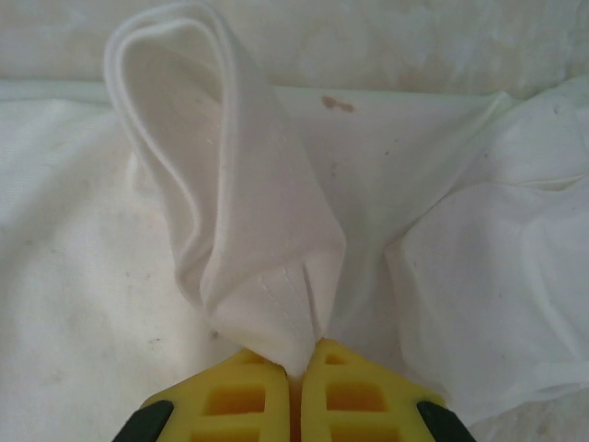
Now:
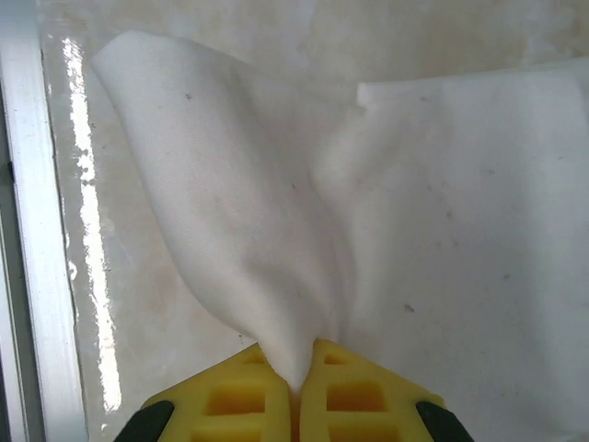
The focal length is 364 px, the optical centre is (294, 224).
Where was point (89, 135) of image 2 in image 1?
out of view
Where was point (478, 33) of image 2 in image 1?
out of view
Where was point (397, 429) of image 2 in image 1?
on the gripper
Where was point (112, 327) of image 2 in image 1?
out of view
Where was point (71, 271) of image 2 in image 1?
out of view
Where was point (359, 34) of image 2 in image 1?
out of view
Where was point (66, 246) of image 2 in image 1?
out of view
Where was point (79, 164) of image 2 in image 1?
out of view
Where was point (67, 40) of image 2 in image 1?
out of view
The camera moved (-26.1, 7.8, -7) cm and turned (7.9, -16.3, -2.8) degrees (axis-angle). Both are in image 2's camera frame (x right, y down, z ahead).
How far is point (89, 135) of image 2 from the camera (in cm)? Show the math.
In image 1: out of view, so can't triangulate
Estimated depth ≈ 16.1 cm
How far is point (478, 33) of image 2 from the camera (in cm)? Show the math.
In image 1: out of view, so can't triangulate
Estimated depth ≈ 18.8 cm
